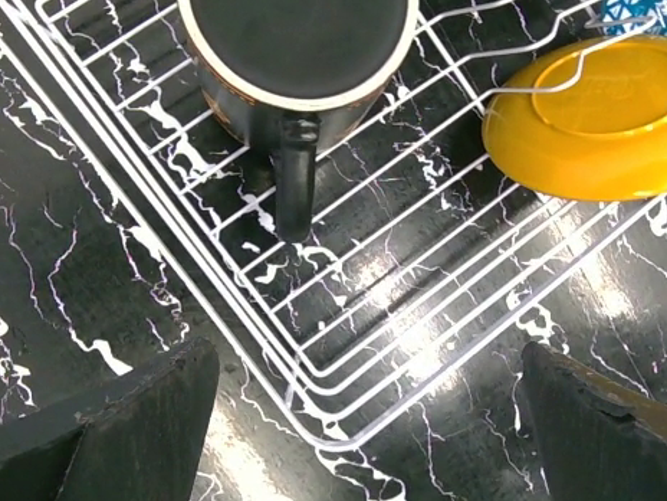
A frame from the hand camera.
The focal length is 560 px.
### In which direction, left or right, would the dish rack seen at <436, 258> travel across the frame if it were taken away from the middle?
right

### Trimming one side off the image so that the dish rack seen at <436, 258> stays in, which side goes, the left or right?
left

